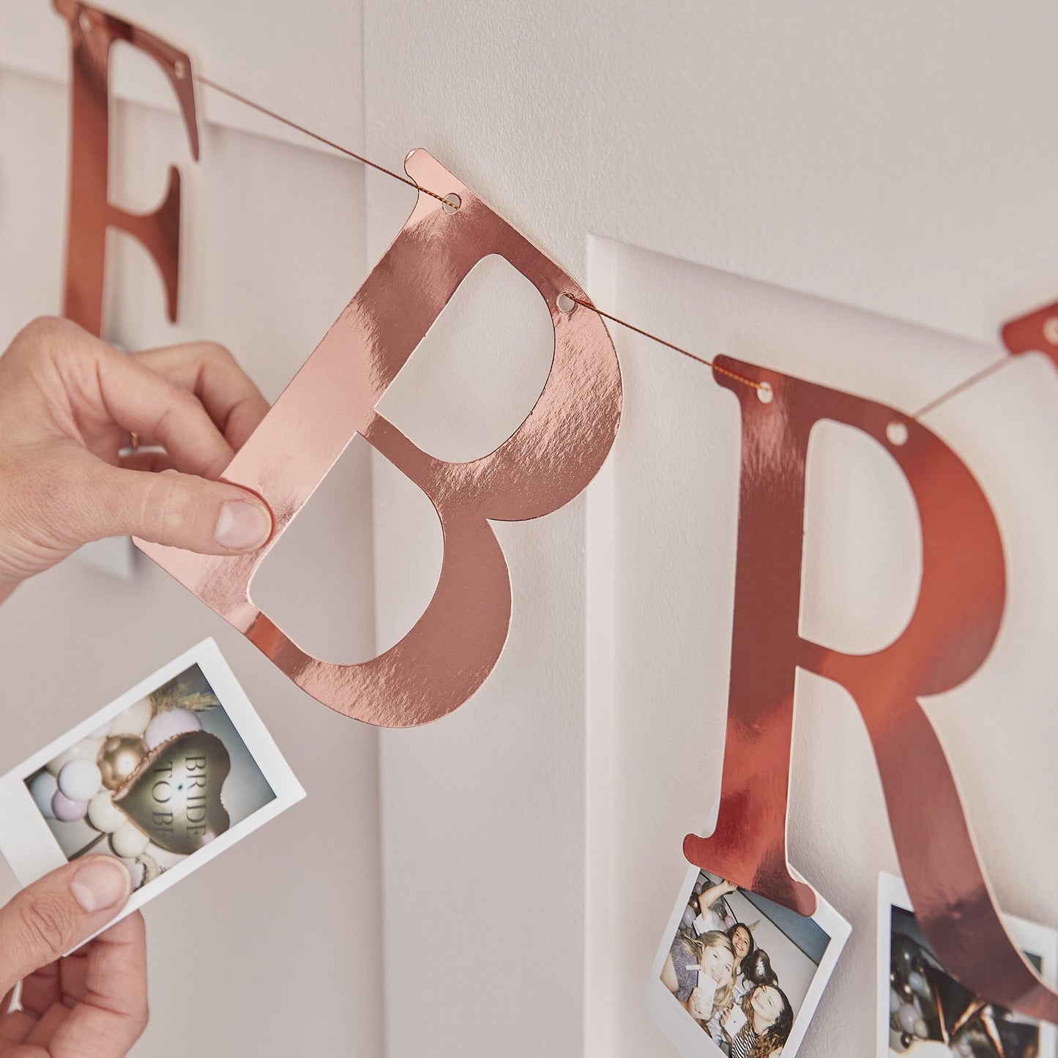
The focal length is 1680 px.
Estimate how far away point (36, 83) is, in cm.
62.8
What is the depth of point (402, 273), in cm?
44.8
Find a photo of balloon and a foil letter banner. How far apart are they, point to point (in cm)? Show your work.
Photo of balloon: at (152, 782), depth ≈ 51.5 cm
Foil letter banner: at (449, 485), depth ≈ 44.5 cm
Offset across the image ≈ 13.0 cm
Depth offset = 51.5 - 44.5 = 7.0 cm
Straight-line distance = sqrt(offset across the image^2 + depth offset^2) = sqrt(13.0^2 + 7.0^2) = 14.8 cm
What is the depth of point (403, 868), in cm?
53.2
